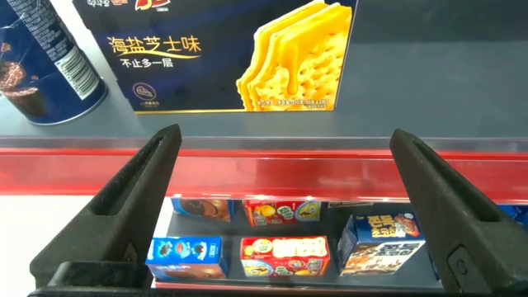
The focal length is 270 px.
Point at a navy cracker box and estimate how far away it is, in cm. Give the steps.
Location: (206, 56)
Opposite edges: (105, 56), (345, 56)
Span in pixels = 345 - 105 = 240 px
Actual span ≈ 16.6 cm
Distance from the camera = focal length * actual span / span in pixels = 270 * 16.6 / 240 = 18.7 cm
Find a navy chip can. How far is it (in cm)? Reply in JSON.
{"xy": [52, 85], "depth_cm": 19.4}
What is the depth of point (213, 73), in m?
0.189
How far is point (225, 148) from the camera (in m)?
0.205
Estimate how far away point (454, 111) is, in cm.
20.9
